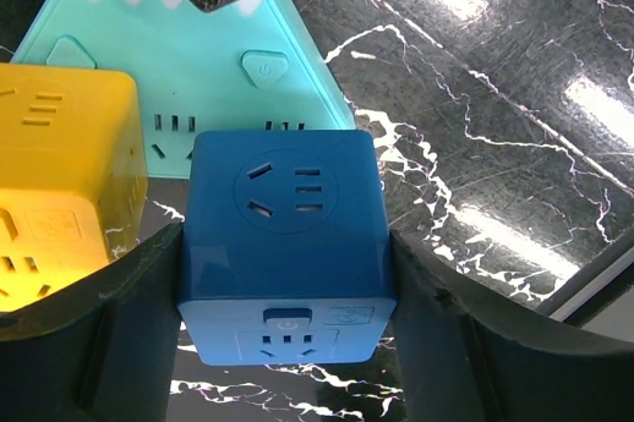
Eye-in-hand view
**Suppose the image is mirrored across its horizontal midline. Is the yellow cube at (26, 168) then left or right of centre?**
left

**If the image were mistakenly rotated a full 360 degrees, which side of centre would the yellow cube at (26, 168) land on, left or right?**
left

